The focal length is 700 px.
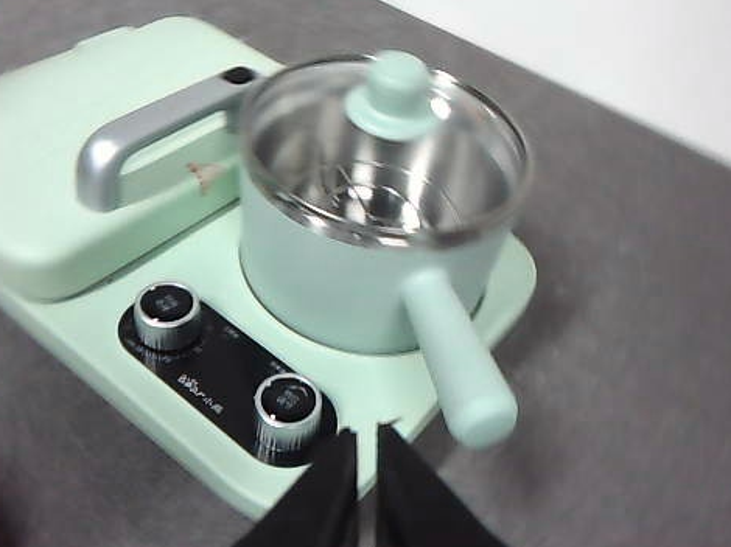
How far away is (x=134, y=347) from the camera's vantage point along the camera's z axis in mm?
358

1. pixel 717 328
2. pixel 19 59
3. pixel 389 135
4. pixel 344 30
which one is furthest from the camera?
pixel 344 30

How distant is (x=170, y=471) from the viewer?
375 mm

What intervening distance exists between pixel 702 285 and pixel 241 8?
0.53 metres

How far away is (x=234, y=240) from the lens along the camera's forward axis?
42.6 cm

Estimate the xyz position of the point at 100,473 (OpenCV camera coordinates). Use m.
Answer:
(-0.140, 0.105, 0.369)

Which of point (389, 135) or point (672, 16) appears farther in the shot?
point (672, 16)

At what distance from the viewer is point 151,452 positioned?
1.249ft

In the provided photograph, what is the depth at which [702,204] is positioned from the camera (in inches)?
24.32

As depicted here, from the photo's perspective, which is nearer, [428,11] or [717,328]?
[717,328]

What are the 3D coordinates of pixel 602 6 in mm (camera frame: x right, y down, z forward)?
(227, -255, 678)

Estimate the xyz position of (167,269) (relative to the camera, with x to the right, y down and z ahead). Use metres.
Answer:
(-0.114, -0.002, 0.402)

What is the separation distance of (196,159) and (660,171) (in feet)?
1.42

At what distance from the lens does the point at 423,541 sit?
0.08 m

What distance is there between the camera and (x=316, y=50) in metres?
0.71

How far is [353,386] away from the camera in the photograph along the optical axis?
0.36 m

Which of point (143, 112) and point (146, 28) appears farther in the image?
point (146, 28)

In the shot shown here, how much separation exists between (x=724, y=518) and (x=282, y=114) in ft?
1.12

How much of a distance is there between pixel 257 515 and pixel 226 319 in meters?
0.11

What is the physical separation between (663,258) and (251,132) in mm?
360

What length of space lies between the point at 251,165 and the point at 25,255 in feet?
0.41

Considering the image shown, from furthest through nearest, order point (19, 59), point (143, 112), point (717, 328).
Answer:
point (19, 59)
point (717, 328)
point (143, 112)

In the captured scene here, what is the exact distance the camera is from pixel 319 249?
332 millimetres
